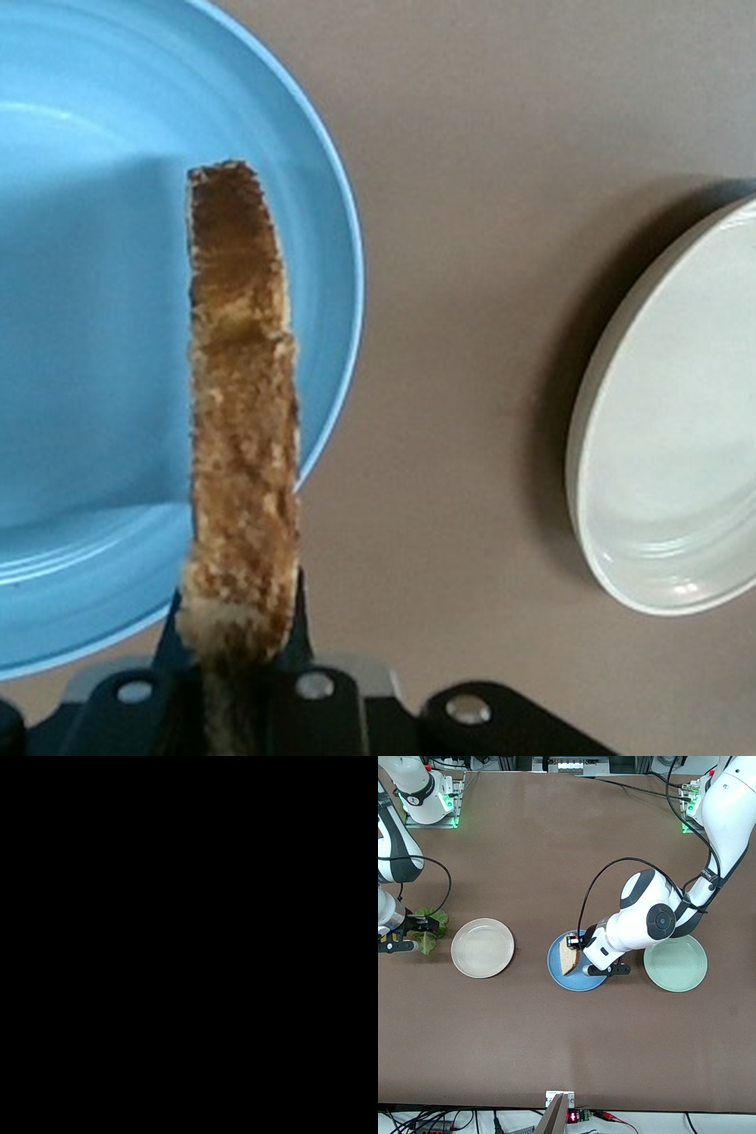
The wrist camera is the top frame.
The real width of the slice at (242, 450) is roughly 14 millimeters.
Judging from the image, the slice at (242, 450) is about 74 millimeters long.
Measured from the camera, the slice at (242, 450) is 117 millimeters away.
